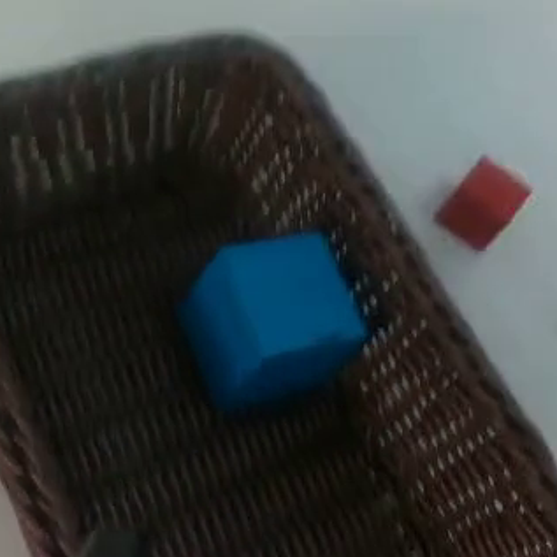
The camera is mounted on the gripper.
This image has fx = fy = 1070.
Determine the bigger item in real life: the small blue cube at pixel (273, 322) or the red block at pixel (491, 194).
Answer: The small blue cube.
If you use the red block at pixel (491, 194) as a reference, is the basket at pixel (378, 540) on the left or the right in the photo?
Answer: Left.
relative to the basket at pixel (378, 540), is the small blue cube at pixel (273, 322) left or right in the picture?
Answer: Left.
